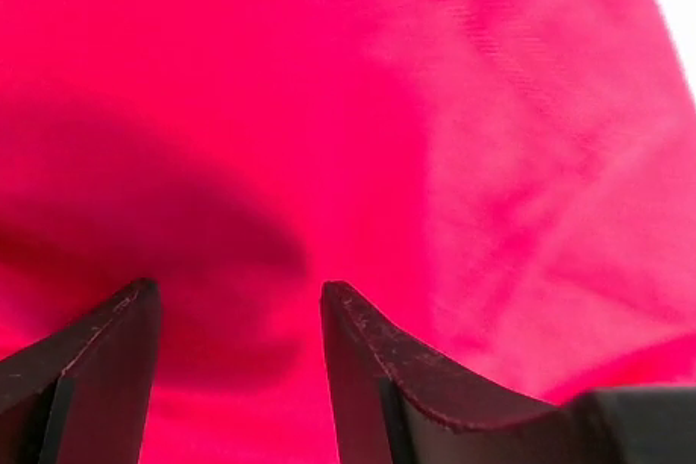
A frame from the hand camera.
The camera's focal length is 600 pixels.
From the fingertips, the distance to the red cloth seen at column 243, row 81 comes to 2in.
